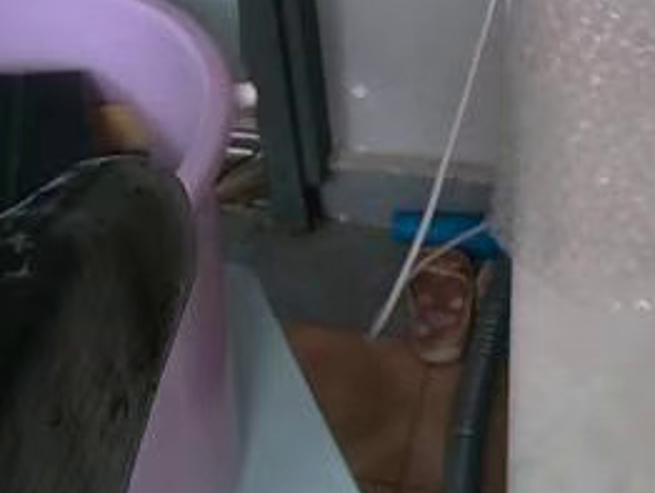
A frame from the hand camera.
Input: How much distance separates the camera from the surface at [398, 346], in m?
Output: Somewhere near 1.181m.
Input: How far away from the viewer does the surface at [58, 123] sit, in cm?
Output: 61.8cm.
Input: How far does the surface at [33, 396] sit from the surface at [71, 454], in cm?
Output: It comes to 0.9cm.
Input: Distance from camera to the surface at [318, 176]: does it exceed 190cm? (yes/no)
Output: no
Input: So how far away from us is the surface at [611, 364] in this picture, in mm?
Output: Estimated at 536mm.
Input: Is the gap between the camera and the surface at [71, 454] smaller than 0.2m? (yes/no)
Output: yes
